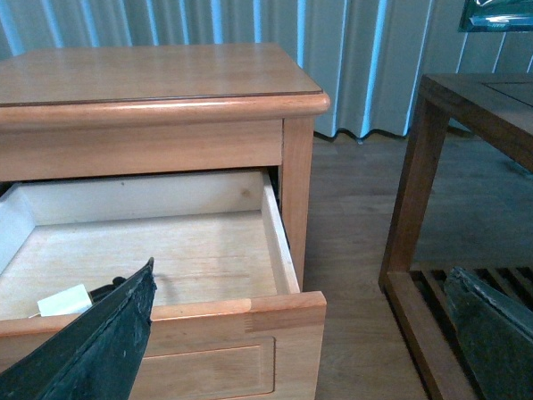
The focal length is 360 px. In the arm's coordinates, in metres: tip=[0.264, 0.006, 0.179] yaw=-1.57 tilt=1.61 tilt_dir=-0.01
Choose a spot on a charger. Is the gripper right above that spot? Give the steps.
Charger: pixel (63, 300)
Where the gripper would land: below the picture
Gap right in the picture ≈ -0.221 m
Gap up in the picture ≈ 0.196 m
Picture right, in the arm's axes = (cos(yaw), sin(yaw)) = (cos(-1.57), sin(-1.57)) = (0.001, -1.000)
Picture up, in the arm's axes = (-sin(yaw), cos(yaw)) = (1.000, 0.001)
Move = gap right * picture right + gap up * picture up = -0.221 * (0.001, -1.000) + 0.196 * (1.000, 0.001) = (0.196, 0.221) m
Goal = tip + move = (0.264, 0.006) + (0.196, 0.221) = (0.460, 0.227) m
Distance to move = sqrt(0.196^2 + 0.221^2) = 0.295 m
Lined up (within 0.02 m)? 0.295 >= 0.02, so no
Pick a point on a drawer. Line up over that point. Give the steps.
Drawer: pixel (156, 245)
Where the gripper would land: below the picture
Gap right in the picture ≈ -0.156 m
Gap up in the picture ≈ 0.310 m
Picture right, in the arm's axes = (cos(yaw), sin(yaw)) = (cos(-1.57), sin(-1.57)) = (0.001, -1.000)
Picture up, in the arm's axes = (-sin(yaw), cos(yaw)) = (1.000, 0.001)
Move = gap right * picture right + gap up * picture up = -0.156 * (0.001, -1.000) + 0.310 * (1.000, 0.001) = (0.310, 0.156) m
Goal = tip + move = (0.264, 0.006) + (0.310, 0.156) = (0.574, 0.162) m
Distance to move = sqrt(0.310^2 + 0.156^2) = 0.347 m
Lined up before moving (within 0.02 m)? 0.347 >= 0.02, so no
